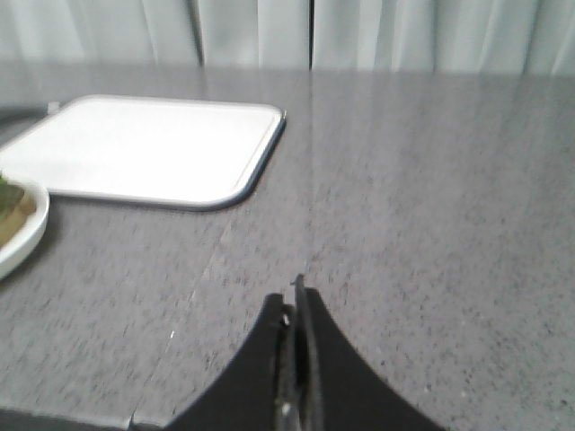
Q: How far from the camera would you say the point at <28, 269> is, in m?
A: approximately 0.347 metres
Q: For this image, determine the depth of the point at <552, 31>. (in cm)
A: approximately 66.1 centimetres
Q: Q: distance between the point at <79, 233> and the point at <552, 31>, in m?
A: approximately 0.696 metres
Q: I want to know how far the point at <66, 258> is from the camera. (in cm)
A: approximately 35.7 centimetres
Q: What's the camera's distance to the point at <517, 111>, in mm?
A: approximately 579 millimetres
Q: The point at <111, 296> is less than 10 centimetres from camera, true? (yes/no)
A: no
